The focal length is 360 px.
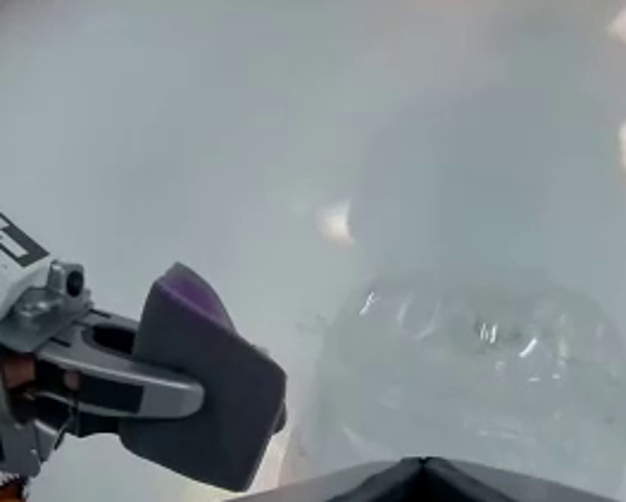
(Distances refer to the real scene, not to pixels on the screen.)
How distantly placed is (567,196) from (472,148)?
0.705ft

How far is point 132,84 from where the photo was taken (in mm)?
1043

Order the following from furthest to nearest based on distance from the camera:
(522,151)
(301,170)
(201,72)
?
1. (201,72)
2. (301,170)
3. (522,151)

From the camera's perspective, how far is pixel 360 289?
654 mm

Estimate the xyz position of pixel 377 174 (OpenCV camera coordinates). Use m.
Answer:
(0.123, -0.153, 0.707)

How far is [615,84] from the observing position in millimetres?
593

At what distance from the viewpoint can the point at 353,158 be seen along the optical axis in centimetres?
73.4

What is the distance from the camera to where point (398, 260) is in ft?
2.115

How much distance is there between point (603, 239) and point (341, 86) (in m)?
0.652

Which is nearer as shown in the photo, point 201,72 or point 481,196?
point 481,196

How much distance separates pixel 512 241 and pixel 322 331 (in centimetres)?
39.0

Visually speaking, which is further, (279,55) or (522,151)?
(279,55)

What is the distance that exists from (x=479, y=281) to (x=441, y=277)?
0.229 feet

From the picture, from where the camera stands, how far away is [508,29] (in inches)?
28.18

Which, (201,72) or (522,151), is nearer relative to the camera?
(522,151)

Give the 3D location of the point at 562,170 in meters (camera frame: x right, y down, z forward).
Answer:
(0.479, -0.173, 0.585)

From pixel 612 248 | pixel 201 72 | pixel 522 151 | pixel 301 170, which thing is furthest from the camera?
pixel 201 72

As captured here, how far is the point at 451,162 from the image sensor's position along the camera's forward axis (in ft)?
2.179

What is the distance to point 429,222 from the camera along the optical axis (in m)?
0.645

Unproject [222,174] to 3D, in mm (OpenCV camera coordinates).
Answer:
(-203, -167, 829)

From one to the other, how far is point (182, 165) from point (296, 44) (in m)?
0.406

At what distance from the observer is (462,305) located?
0.579 metres

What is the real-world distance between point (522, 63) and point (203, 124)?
2.508 feet
